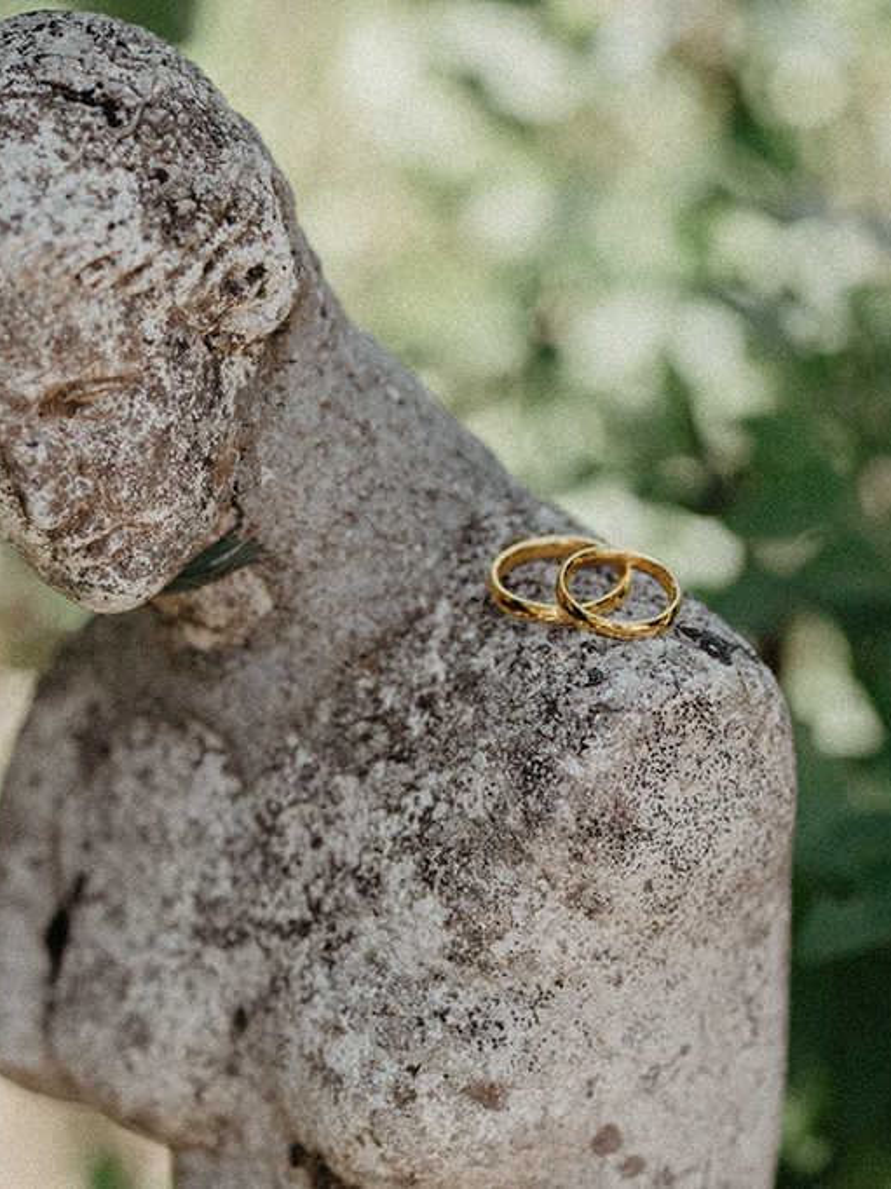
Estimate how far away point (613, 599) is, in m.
0.360
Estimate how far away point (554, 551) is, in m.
0.368
